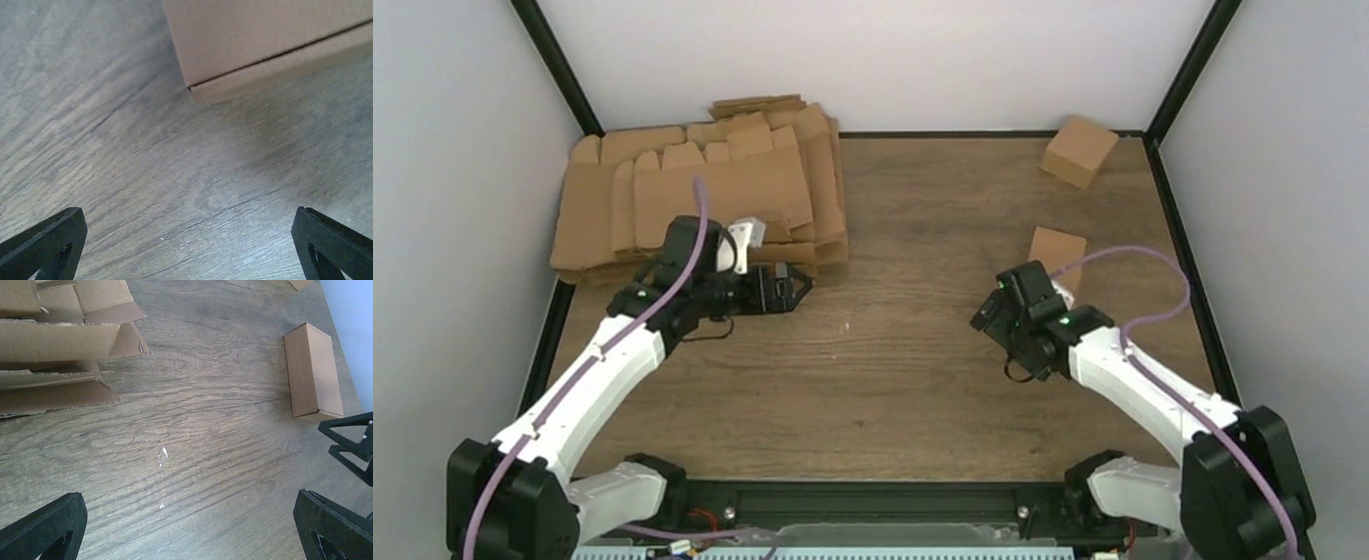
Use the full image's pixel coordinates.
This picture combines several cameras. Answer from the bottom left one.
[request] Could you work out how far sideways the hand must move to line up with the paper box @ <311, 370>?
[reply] Right: 228 mm.
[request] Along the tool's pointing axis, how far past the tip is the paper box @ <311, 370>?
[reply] ~350 mm.
